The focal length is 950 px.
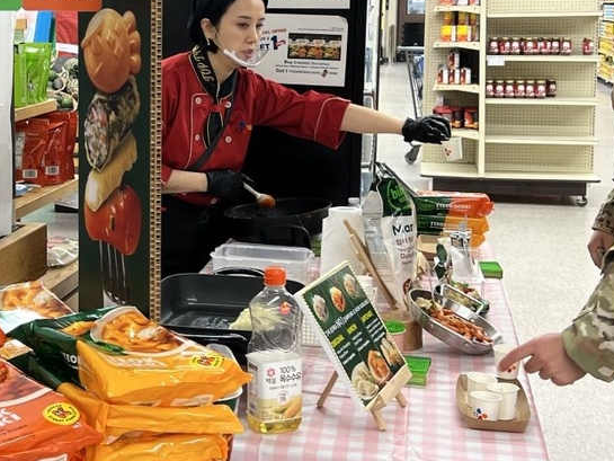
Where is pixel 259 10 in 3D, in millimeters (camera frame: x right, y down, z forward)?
(-169, -787, 3369)

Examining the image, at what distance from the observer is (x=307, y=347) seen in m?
2.56

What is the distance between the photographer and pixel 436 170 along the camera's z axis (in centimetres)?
950

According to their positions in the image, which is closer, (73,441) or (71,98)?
(73,441)

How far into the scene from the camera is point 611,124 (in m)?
14.9

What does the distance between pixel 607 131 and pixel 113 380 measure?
45.0ft

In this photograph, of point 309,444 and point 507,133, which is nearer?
point 309,444

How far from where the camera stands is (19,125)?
3.76 m

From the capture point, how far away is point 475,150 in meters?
9.52

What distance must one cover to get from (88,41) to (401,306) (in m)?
1.14

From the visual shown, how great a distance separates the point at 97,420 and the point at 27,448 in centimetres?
13

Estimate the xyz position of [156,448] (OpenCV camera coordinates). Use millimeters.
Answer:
(-231, 329, 1462)

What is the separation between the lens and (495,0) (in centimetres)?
877

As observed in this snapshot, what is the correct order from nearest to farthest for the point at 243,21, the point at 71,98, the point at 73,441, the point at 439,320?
the point at 73,441
the point at 439,320
the point at 243,21
the point at 71,98

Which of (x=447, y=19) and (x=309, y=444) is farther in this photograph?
(x=447, y=19)

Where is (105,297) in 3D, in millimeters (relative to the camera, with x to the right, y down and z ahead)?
(-444, 146, 2082)

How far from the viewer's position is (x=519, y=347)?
2201 millimetres

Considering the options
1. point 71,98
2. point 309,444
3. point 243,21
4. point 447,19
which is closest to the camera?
point 309,444

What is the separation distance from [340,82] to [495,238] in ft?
12.7

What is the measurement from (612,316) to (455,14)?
7.49m

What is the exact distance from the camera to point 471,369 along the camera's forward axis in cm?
243

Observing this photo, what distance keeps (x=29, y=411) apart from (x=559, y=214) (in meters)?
7.94

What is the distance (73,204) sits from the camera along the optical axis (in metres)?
5.76
